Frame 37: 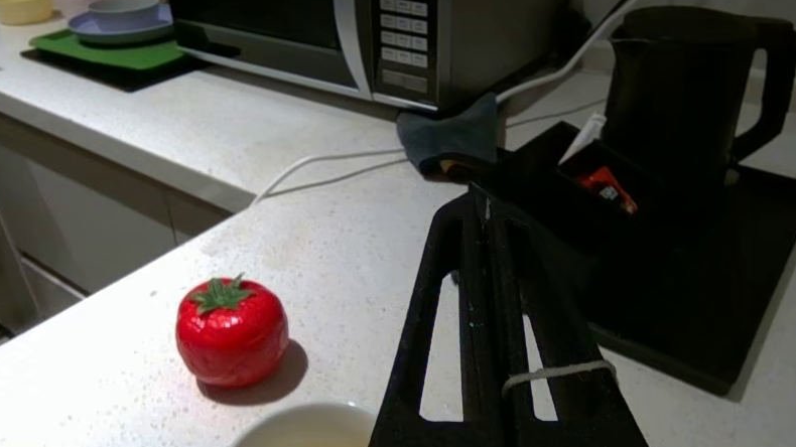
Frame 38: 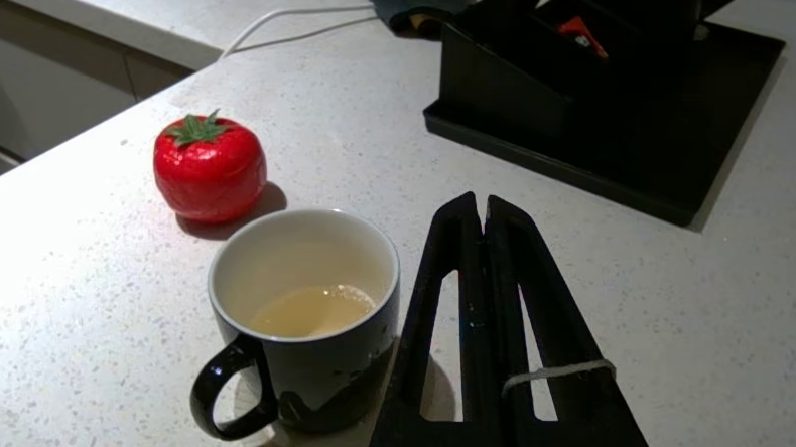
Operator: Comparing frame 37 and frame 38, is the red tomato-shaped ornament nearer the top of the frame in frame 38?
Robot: Yes
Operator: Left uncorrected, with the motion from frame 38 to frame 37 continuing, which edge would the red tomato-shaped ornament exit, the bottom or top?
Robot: Bottom
